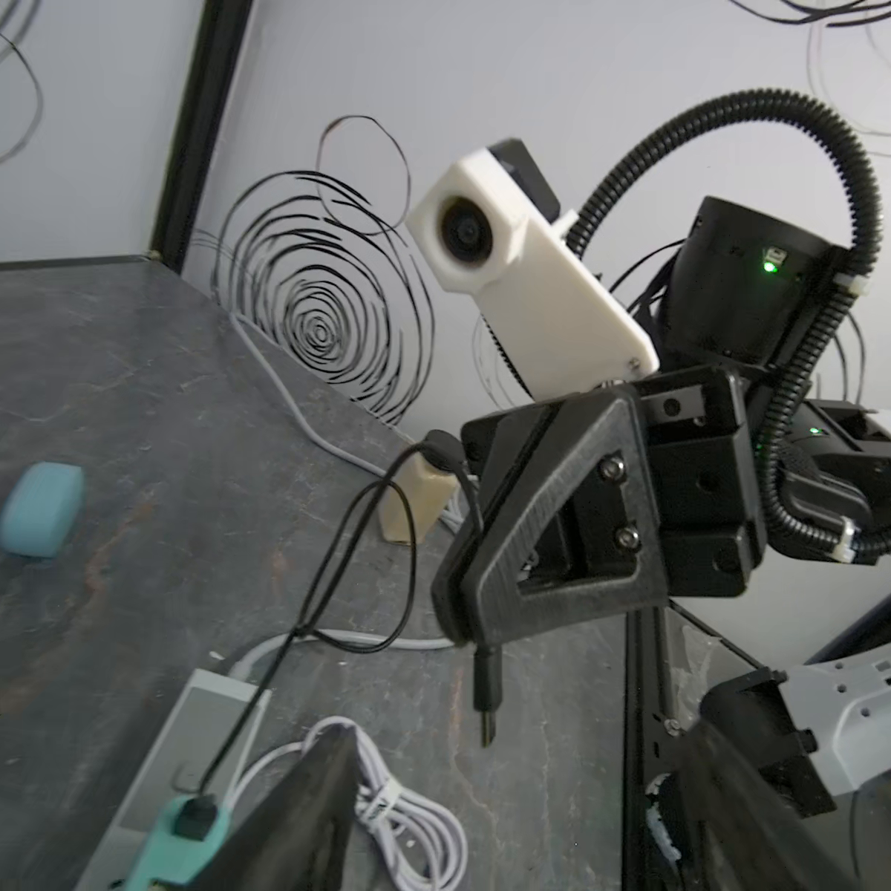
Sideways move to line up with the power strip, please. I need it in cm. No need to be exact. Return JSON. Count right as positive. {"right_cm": -17}
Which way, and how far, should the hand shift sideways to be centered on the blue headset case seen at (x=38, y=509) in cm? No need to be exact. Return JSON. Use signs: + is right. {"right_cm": -28}
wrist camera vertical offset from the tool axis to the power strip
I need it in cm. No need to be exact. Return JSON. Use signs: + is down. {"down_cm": 15}
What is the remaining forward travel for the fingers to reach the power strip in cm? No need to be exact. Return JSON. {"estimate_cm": 10}
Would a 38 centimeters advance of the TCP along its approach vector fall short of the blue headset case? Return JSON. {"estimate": false}
